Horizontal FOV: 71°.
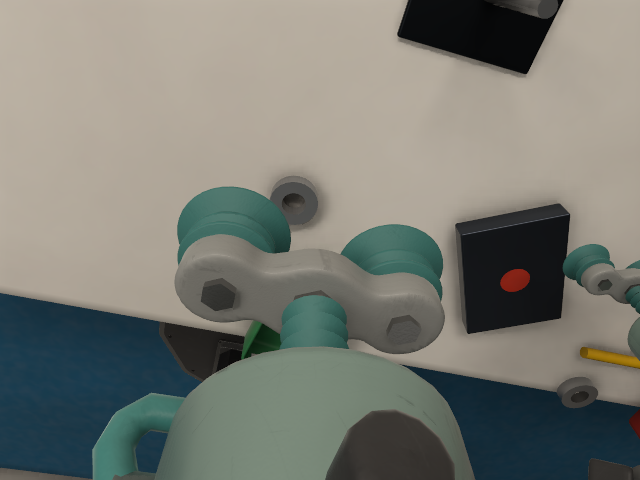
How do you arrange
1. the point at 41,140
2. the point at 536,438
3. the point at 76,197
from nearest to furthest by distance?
1. the point at 41,140
2. the point at 76,197
3. the point at 536,438

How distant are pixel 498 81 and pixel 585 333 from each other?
0.296 m

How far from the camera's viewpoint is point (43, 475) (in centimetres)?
189.9

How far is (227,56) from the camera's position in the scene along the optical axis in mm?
315

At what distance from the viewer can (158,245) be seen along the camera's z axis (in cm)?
40.0

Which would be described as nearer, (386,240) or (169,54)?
(386,240)

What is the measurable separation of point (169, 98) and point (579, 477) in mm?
2383

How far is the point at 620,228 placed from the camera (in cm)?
39.7

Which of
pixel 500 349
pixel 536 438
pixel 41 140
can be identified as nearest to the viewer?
pixel 41 140

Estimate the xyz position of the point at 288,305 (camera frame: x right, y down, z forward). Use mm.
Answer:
(-8, 16, 107)

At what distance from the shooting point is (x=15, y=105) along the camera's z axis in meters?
0.331

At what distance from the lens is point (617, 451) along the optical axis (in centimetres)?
187.4

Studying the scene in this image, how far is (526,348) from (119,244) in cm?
42.5

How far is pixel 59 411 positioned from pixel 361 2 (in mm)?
1899

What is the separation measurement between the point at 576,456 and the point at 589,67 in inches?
82.15

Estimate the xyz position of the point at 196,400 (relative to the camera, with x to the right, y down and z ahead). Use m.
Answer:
(-0.019, 0.024, 0.068)

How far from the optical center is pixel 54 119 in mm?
337

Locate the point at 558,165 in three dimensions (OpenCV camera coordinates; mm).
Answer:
(195, -61, 363)

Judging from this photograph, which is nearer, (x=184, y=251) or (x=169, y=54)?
(x=184, y=251)

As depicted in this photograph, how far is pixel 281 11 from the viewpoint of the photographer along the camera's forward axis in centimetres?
30.0

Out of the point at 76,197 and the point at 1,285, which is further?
the point at 1,285

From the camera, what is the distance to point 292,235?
15.61 inches

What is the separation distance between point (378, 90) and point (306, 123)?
5.9 centimetres
